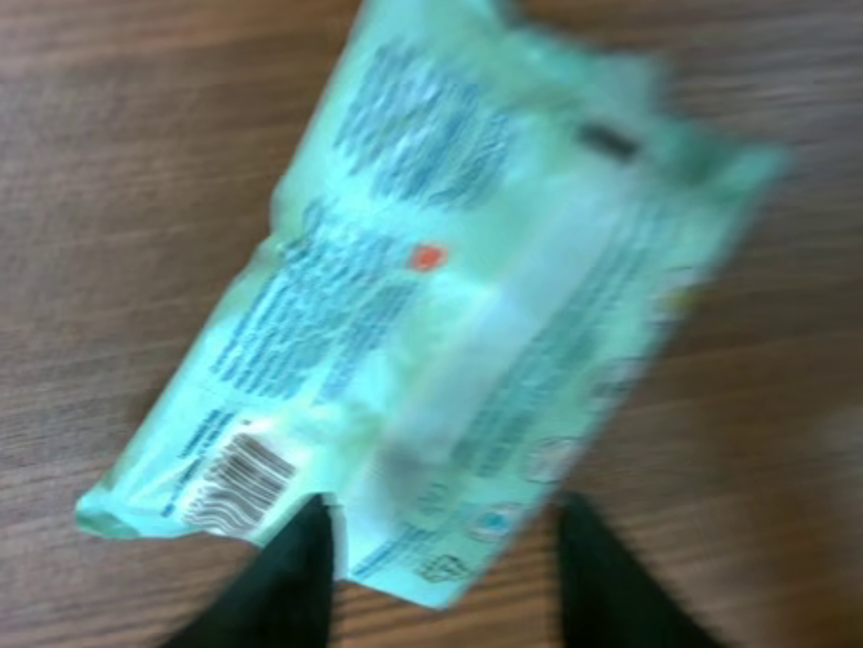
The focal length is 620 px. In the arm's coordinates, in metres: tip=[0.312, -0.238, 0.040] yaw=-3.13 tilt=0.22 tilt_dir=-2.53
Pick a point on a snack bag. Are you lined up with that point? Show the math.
Snack bag: pixel (509, 210)
Spot straight below the gripper: (420, 435)
Offset right in the image ~ 0.015 m
Offset up in the image ~ 0.044 m
Image right, in the arm's axes = (cos(yaw), sin(yaw)) = (cos(-3.13), sin(-3.13)) = (-1.000, -0.012)
Image up, in the arm's axes = (-sin(yaw), cos(yaw)) = (0.012, -1.000)
Move = offset right * image right + offset up * image up = 0.015 * (-1.000, -0.012) + 0.044 * (0.012, -1.000) = (-0.014, -0.044) m
Goal = tip + move = (0.312, -0.238) + (-0.014, -0.044) = (0.298, -0.282) m
Length of the move = sqrt((-0.014)**2 + (-0.044)**2) = 0.046 m
Lined up (within 0.02 m)? 0.046 >= 0.02, so no
